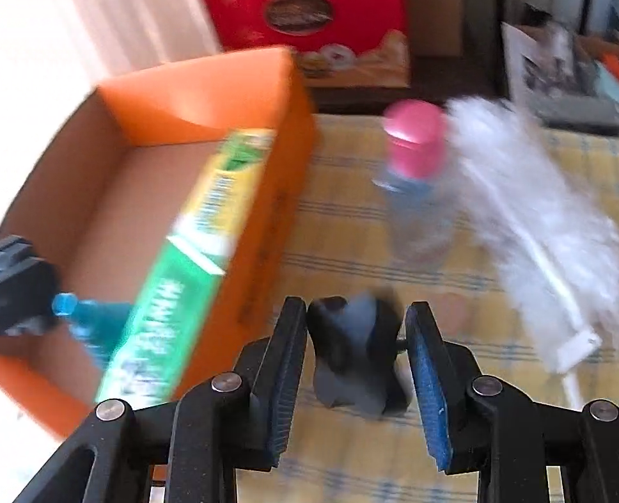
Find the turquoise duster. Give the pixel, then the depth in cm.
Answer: no turquoise duster in view
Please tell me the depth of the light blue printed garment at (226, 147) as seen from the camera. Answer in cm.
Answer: not in this picture
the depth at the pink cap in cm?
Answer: 16
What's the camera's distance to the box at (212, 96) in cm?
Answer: 33
